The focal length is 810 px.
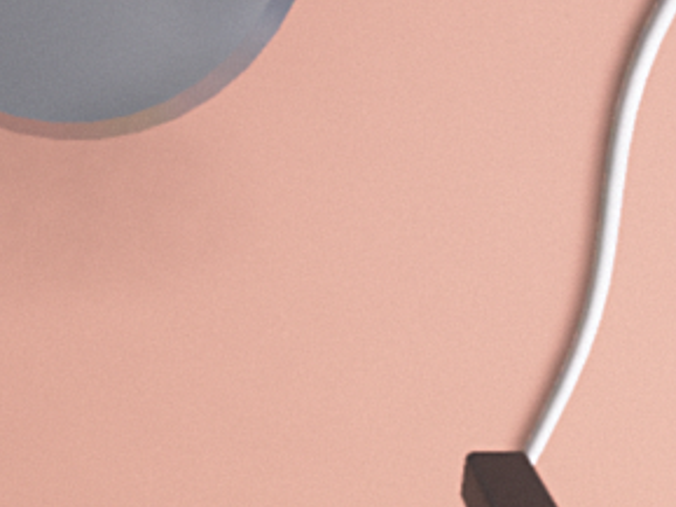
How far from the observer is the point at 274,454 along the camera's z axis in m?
0.204

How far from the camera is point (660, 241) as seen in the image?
0.193m

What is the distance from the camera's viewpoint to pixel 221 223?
180 millimetres

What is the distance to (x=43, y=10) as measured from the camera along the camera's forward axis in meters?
0.127

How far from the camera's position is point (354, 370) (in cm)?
19.8
